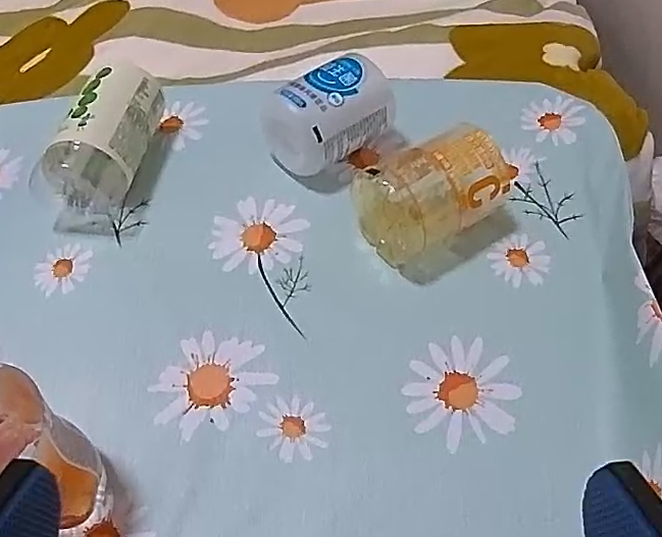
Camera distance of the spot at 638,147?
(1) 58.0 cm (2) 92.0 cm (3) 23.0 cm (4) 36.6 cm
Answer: (1) 58.0 cm
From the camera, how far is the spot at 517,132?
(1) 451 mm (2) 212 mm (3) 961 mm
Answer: (1) 451 mm
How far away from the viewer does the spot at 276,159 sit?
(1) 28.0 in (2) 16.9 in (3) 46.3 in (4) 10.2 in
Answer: (2) 16.9 in
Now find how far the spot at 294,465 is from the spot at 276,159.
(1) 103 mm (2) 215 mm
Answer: (2) 215 mm
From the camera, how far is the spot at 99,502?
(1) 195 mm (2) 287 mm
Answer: (2) 287 mm
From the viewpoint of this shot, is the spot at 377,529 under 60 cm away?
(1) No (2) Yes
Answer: (2) Yes
